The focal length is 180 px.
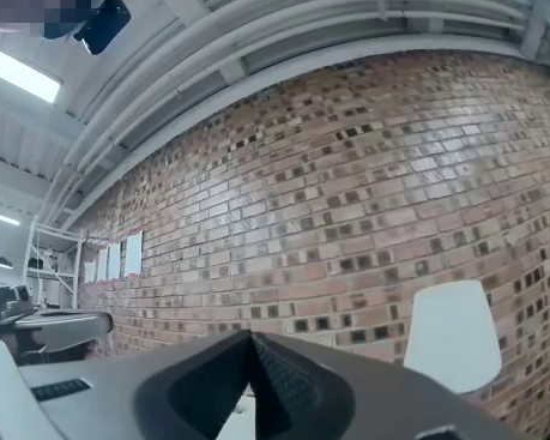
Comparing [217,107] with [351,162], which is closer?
[351,162]

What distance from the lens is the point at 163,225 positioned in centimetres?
92.4

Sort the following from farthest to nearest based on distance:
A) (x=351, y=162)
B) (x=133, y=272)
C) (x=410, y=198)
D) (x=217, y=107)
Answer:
(x=217, y=107) → (x=133, y=272) → (x=351, y=162) → (x=410, y=198)

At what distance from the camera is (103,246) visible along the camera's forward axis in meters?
1.143

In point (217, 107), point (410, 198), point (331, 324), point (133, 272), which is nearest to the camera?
point (331, 324)

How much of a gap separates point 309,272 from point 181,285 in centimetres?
60.5

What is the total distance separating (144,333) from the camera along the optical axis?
28.92 inches

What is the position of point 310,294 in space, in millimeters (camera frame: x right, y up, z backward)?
(128, -252, -586)

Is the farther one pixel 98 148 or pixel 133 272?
pixel 98 148

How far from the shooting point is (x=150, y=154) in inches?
49.63

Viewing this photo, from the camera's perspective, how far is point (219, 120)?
105.2 cm

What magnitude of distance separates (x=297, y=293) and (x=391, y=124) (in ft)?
2.618

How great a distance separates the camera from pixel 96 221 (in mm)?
1355

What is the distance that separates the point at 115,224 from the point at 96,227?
0.526 metres

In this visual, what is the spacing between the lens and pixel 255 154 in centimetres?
85.9

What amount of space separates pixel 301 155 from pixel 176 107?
1.286m

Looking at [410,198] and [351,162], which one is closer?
[410,198]

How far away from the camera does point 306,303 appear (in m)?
0.581

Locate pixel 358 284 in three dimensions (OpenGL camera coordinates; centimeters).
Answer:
(27.9, -20.6, -55.0)

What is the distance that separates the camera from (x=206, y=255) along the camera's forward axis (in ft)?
2.509

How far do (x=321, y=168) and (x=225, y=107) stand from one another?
82.9cm

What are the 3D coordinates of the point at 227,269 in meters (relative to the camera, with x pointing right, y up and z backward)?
(-0.199, -0.206, -0.714)

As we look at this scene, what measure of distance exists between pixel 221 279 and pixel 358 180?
26.67 inches
